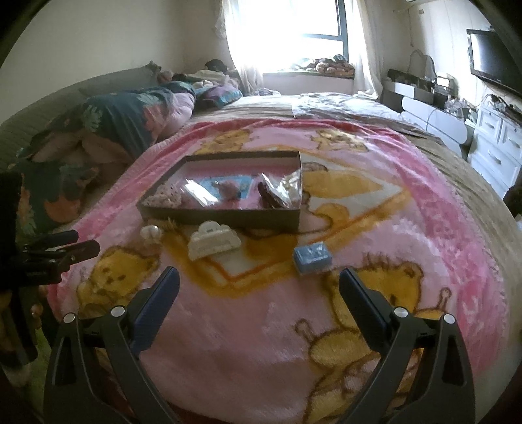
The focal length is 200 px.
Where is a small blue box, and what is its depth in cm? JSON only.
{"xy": [312, 258], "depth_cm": 22.7}
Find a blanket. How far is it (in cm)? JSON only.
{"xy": [254, 342], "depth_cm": 17.6}
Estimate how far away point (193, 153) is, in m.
0.595
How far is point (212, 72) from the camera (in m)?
2.013
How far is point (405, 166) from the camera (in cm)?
42.8
